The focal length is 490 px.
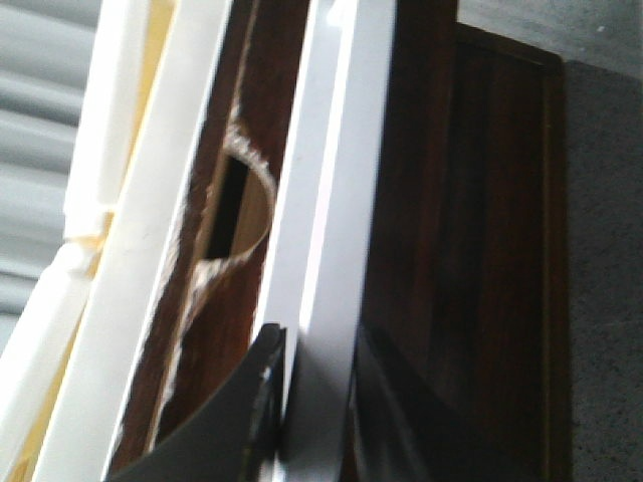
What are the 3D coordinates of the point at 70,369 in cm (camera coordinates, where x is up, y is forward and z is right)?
(-6.4, 21.6, -10.8)

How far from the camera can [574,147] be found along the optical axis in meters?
0.29

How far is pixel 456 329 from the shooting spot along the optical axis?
0.25m

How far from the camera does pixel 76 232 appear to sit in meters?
0.24

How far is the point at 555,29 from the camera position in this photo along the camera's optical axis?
340 mm

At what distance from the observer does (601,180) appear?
0.873ft

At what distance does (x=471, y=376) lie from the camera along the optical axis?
0.810ft

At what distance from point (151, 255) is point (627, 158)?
0.24 m

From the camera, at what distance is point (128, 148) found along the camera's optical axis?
0.819ft

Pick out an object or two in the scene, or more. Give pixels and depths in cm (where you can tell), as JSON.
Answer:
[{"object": "half-round notch", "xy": [242, 211]}, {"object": "white strip", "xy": [332, 201], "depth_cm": 10.9}]

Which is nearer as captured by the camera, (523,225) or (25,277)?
(523,225)

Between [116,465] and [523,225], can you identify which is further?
[523,225]

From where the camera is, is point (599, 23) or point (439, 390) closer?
point (439, 390)

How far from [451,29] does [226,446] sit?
18.8cm

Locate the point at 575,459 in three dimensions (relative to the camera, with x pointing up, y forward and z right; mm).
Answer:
(-117, 244, 124)

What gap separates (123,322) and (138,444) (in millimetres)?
52

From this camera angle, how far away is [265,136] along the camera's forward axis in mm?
169

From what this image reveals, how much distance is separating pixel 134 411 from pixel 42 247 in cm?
63.9
